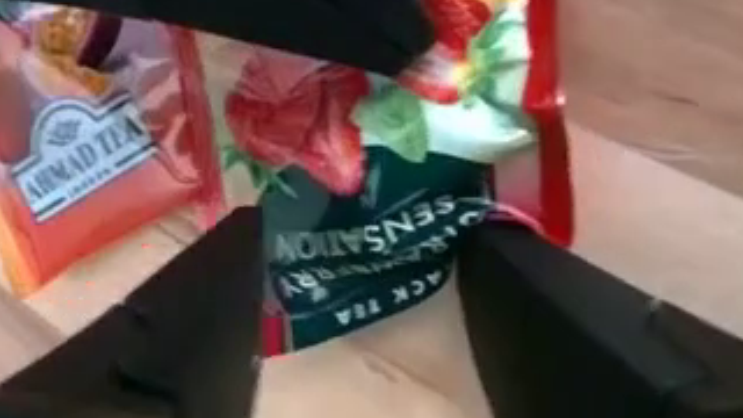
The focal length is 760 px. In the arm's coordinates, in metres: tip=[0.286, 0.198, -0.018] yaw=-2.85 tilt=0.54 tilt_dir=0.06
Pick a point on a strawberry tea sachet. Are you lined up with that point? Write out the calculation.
Strawberry tea sachet: pixel (419, 117)
Going straight down, the gripper lands at: (378, 234)
Error right in the picture ≈ 0.006 m
Error up in the picture ≈ 0.019 m
Picture right, in the arm's axes = (cos(yaw), sin(yaw)) = (cos(-2.85), sin(-2.85)) = (-0.958, -0.287)
Picture up, in the arm's axes = (-sin(yaw), cos(yaw)) = (0.287, -0.958)
Move = error right × picture right + error up × picture up = 0.006 × (-0.958, -0.287) + 0.019 × (0.287, -0.958) = (0.000, -0.020) m
Target = tip + move = (0.286, 0.198) + (0.000, -0.020) = (0.286, 0.178) m
Distance to move = √(0.000² + (-0.020)²) = 0.02000 m
Lined up (within 0.02 m)? 0.02000 ≥ 0.02, so no
